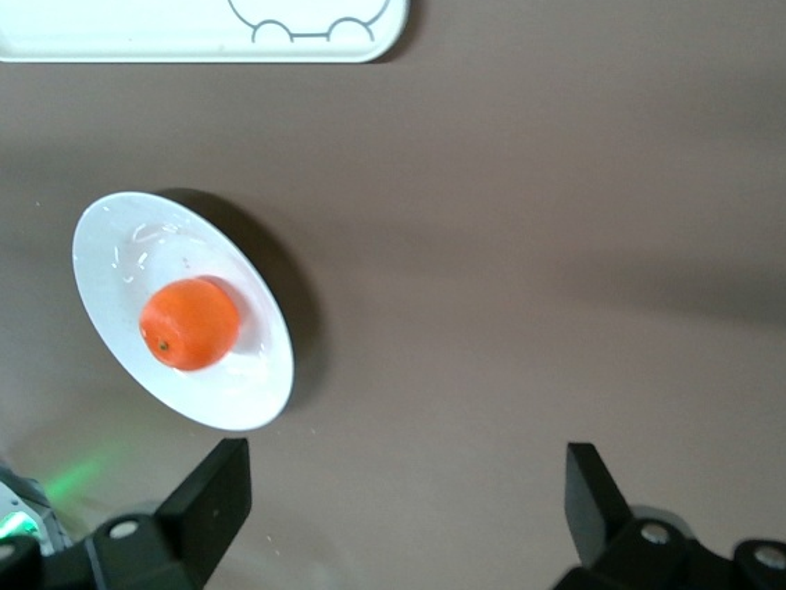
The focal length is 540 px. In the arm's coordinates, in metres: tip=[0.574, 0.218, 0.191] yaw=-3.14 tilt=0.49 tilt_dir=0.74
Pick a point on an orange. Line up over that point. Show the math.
Orange: at (188, 324)
Where the gripper would land: (543, 228)
Error right in the picture ≈ -0.255 m
Error up in the picture ≈ -0.093 m
Picture right, in the arm's axes = (cos(yaw), sin(yaw)) = (cos(-3.14), sin(-3.14)) = (-1.000, -0.002)
Picture up, in the arm's axes = (-sin(yaw), cos(yaw)) = (0.002, -1.000)
Move = error right × picture right + error up × picture up = -0.255 × (-1.000, -0.002) + (-0.093) × (0.002, -1.000) = (0.255, 0.094) m
Goal = tip + move = (0.574, 0.218) + (0.255, 0.094) = (0.829, 0.312) m
Length of the move = √(0.255² + 0.094²) = 0.272 m
Lined up before the move (within 0.02 m)? 0.272 ≥ 0.02, so no
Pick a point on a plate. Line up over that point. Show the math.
Plate: at (132, 238)
Where the gripper would land: (543, 228)
Error right in the picture ≈ -0.336 m
Error up in the picture ≈ -0.046 m
Picture right, in the arm's axes = (cos(yaw), sin(yaw)) = (cos(-3.14), sin(-3.14)) = (-1.000, -0.002)
Picture up, in the arm's axes = (-sin(yaw), cos(yaw)) = (0.002, -1.000)
Move = error right × picture right + error up × picture up = -0.336 × (-1.000, -0.002) + (-0.046) × (0.002, -1.000) = (0.336, 0.047) m
Goal = tip + move = (0.574, 0.218) + (0.336, 0.047) = (0.910, 0.265) m
Length of the move = √(0.336² + 0.047²) = 0.339 m
Lined up before the move (within 0.02 m)? 0.339 ≥ 0.02, so no
